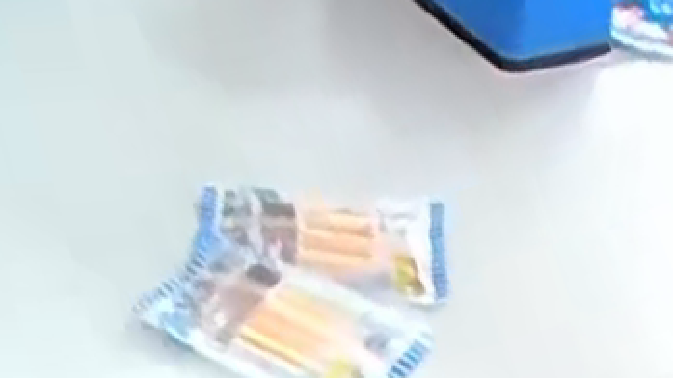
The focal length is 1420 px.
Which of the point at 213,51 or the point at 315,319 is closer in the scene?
the point at 315,319

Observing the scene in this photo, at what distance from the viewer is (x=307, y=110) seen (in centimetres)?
112.1

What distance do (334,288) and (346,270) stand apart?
0.014 m

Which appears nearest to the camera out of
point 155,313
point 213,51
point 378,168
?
point 155,313

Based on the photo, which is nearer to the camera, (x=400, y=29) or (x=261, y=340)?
(x=261, y=340)

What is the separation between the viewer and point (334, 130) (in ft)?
3.763

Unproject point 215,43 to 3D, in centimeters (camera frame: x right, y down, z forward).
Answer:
(-8.8, -10.5, 102.8)

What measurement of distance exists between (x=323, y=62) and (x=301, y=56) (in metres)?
0.022

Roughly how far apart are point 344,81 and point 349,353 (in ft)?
1.953

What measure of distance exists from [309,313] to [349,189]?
653 millimetres

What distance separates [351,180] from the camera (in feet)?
3.923

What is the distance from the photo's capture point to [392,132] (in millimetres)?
1165

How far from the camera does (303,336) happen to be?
0.537 metres

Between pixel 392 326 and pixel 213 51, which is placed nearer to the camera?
pixel 392 326

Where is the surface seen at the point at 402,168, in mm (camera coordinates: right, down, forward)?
(56, -17, 1203)

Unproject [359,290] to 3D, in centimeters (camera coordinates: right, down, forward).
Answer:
(0.9, 4.1, 56.9)

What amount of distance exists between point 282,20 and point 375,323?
522 mm

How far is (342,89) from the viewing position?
1117mm

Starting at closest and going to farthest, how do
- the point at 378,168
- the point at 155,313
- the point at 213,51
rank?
the point at 155,313, the point at 213,51, the point at 378,168

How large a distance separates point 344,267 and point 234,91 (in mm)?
513

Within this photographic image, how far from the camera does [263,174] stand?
114.6cm

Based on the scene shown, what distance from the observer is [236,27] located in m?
1.027

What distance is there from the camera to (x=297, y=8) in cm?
103.8
